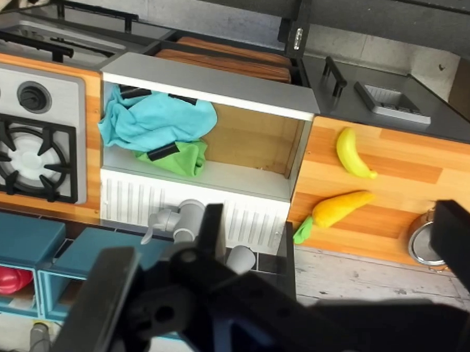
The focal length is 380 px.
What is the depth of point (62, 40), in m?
0.831
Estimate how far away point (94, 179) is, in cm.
68.0
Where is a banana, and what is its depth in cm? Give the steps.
Position in the image: (355, 166)
Edges: (340, 133), (363, 177)
Size in the image = √((363 − 340)² + (177 − 133)²) = 50 px
Real size ≈ 8.5 cm
Depth = focal length × real size / size in the image = 380 × 8.5 / 50 = 64.6 cm
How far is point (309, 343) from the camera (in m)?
0.073
